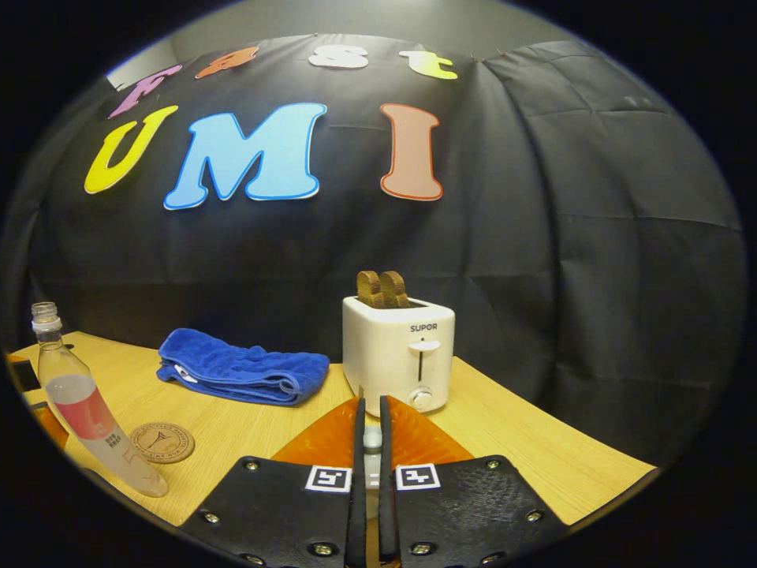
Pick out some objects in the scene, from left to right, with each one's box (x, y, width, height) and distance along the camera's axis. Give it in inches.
- blue towel: [157, 328, 172, 77], 15.1 in
- blue letter M: [164, 103, 162, 107], 17.1 in
- white toaster: [342, 297, 113, 120], 11.4 in

